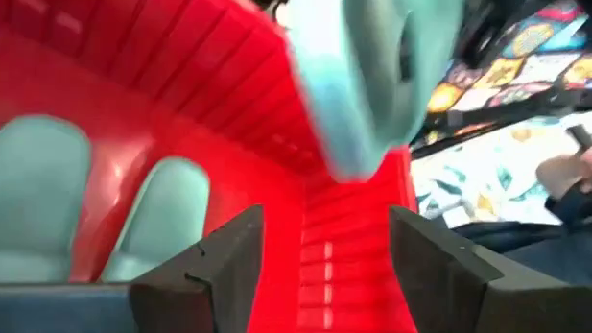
Seen from the camera, pixel (18, 122) lies at a depth of 298mm.
Seen from the camera, pixel (519, 51) lies at a depth of 252mm.
Looking through the camera, pixel (156, 14) is about 307mm away.
The distance between the lens and pixel (264, 140) is 492mm.
